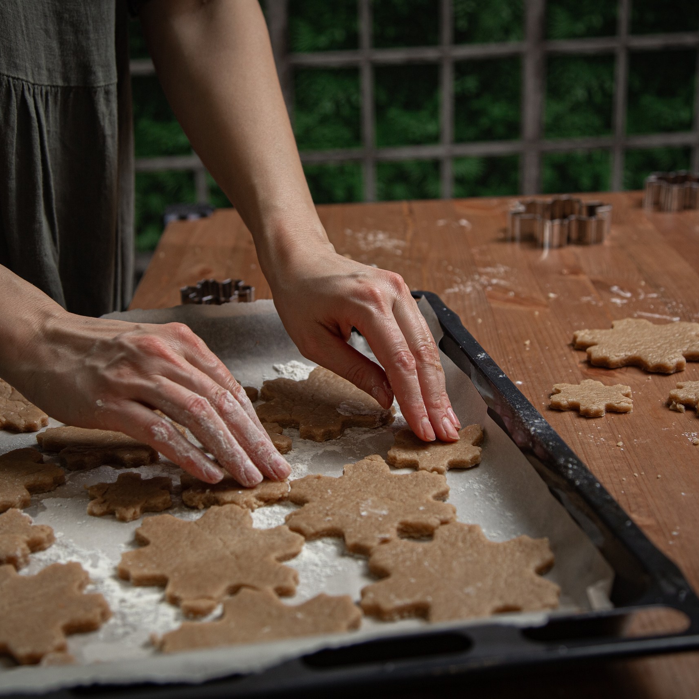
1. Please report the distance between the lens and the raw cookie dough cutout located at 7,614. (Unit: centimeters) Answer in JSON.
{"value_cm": 57.2}
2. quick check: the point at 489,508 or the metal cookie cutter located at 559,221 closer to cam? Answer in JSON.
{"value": "point at 489,508"}
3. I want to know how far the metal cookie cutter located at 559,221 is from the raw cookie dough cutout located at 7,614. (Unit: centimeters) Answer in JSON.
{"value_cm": 67.0}
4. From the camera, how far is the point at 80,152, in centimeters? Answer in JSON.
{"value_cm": 89.5}
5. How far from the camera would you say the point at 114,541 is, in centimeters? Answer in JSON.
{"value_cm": 64.2}
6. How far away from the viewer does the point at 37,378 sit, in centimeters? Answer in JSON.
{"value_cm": 67.6}
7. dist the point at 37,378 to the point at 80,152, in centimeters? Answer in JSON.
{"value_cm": 27.2}
